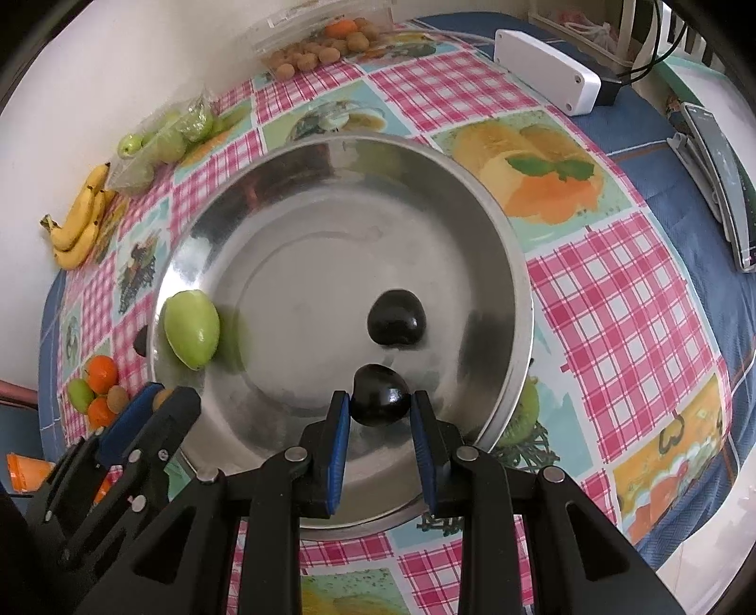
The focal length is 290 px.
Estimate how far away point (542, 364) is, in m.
0.130
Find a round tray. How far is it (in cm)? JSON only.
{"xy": [334, 221], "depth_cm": 17.7}
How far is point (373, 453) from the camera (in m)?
0.139
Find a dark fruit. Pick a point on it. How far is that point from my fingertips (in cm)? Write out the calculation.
Where the fingertips would meet: pixel (379, 404), depth ~ 12.9 cm
Dark fruit: pixel (379, 402), depth ~ 11.3 cm
Ahead = object depth - fingertip depth = 11.3 - 12.9 = -1.6 cm
Right of the fingertips ~ 0.0 cm
Down from the fingertips ~ -0.6 cm
Distance = sqrt(ahead**2 + right**2 + down**2) = sqrt((-1.6)**2 + 0.0**2 + (-0.6)**2) = 1.7 cm
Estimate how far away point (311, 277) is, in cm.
17.2
